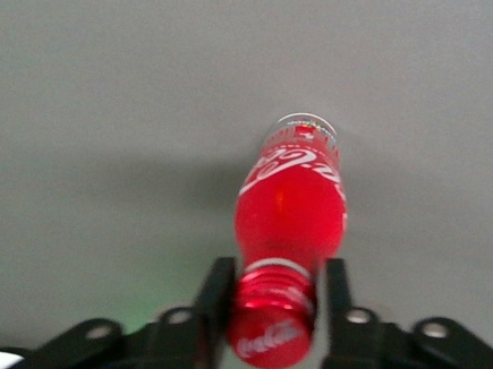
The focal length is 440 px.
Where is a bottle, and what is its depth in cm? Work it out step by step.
Location: (287, 202)
Edge pixels: (236, 239), (340, 243)
Span in the image = sqrt((340 - 236)**2 + (243 - 239)**2) = 104 px
Real span ~ 4.0 cm
Distance from the camera = focal length * real span / span in the image = 440 * 4.0 / 104 = 16.9 cm
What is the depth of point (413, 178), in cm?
30.8
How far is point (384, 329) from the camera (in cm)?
10.4
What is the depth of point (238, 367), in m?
0.354
